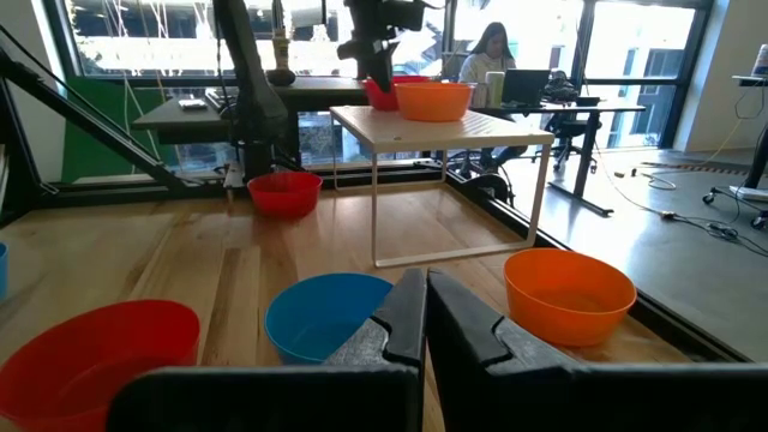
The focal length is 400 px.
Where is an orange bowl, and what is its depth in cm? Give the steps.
Location: (430, 101)
Endpoints: (399, 102), (468, 102)
Span in the image = 468 − 399 = 69 px
Actual span ≈ 9.7 cm
Distance = focal length × actual span / span in the image = 400 × 9.7 / 69 = 56.2 cm
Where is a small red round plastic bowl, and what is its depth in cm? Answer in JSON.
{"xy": [65, 376], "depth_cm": 29.8}
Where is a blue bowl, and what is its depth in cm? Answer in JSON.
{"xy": [321, 310], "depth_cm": 37.3}
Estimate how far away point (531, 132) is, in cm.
48.2
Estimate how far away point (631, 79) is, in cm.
386.2
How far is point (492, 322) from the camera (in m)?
0.074
